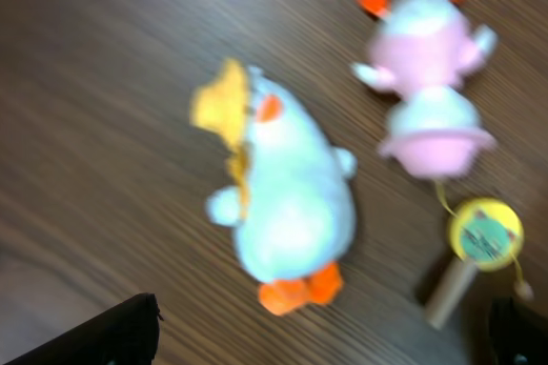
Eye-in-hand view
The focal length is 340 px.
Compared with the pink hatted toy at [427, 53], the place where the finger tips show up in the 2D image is lower.
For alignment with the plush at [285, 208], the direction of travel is left.
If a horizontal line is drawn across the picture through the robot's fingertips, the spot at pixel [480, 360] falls below it.
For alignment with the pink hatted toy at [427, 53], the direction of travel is right.
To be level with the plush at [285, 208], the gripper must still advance 4 inches.
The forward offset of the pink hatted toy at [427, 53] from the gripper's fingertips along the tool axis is 5 inches.
